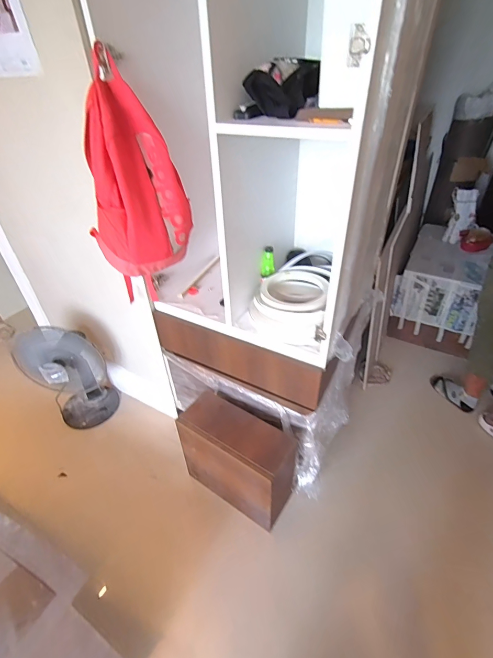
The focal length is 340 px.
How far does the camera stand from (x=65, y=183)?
1217mm

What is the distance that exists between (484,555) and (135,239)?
1591 mm

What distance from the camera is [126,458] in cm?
172.6

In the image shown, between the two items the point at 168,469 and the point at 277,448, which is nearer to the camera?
the point at 277,448

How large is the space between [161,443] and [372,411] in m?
1.082

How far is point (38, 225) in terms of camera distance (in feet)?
4.698

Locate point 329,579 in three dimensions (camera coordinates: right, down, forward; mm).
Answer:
(293, 883, 1191)

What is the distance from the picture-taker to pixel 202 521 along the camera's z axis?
135.8 centimetres

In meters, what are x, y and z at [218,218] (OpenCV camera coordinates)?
(-0.080, -0.314, 0.961)

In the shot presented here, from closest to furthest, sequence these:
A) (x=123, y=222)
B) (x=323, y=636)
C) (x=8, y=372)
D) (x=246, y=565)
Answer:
(x=123, y=222) < (x=323, y=636) < (x=246, y=565) < (x=8, y=372)

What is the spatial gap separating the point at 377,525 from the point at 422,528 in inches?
6.72

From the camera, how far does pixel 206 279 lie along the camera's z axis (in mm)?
1417

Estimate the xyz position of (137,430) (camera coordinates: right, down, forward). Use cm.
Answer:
(-58.3, 54.4, 181.0)

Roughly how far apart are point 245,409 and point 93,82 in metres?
1.142

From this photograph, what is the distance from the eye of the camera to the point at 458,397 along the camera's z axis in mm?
1714

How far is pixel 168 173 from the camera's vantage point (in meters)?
0.961

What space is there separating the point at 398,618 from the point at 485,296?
122.3 cm

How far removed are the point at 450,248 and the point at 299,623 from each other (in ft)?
6.912

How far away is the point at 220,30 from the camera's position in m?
0.720

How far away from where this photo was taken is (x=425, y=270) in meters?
1.920

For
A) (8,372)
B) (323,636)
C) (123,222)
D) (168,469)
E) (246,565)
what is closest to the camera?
(123,222)

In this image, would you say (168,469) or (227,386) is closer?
(227,386)

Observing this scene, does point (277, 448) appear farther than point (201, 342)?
No
